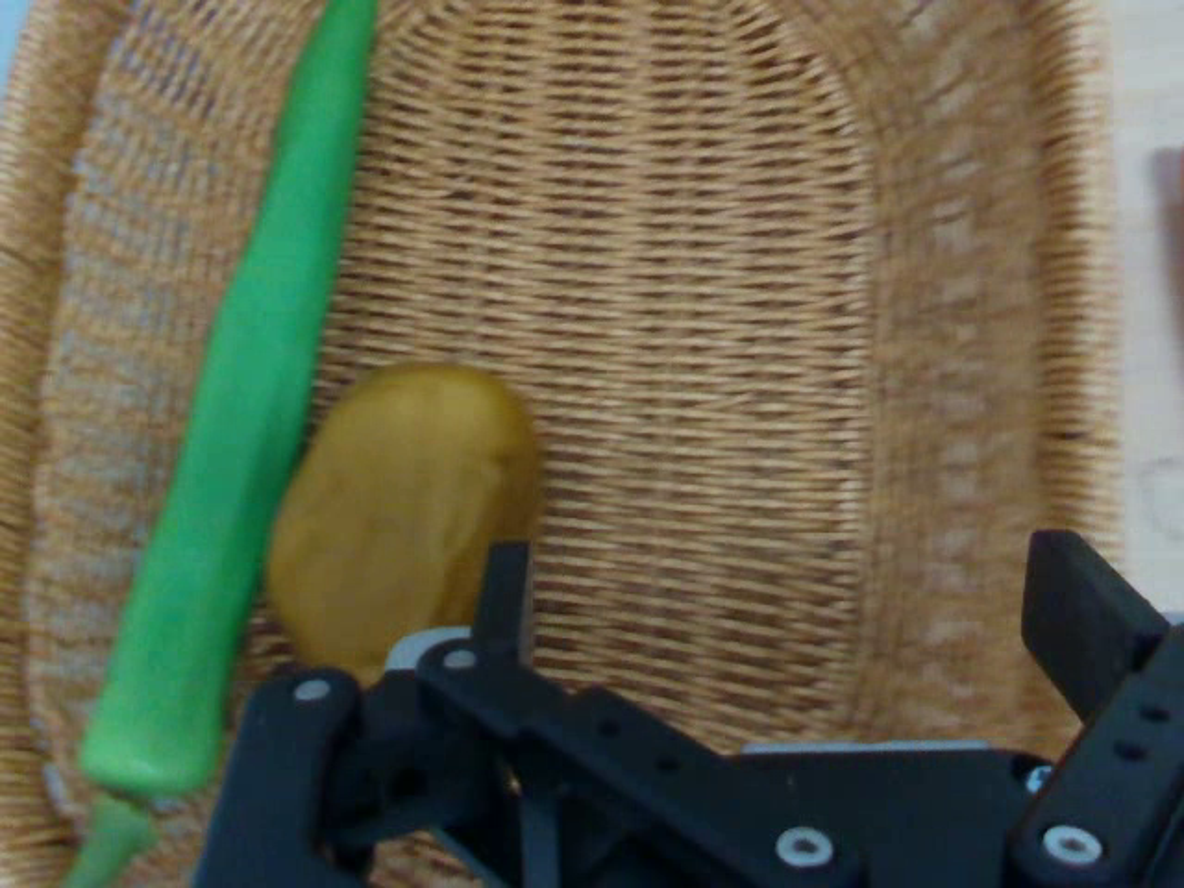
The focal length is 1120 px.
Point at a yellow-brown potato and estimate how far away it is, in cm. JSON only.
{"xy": [398, 509], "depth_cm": 26.7}
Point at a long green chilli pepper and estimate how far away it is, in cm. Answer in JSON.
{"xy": [232, 444], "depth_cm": 28.6}
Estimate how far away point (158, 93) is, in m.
0.313
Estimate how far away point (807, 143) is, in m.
0.314
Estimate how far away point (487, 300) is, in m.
0.322
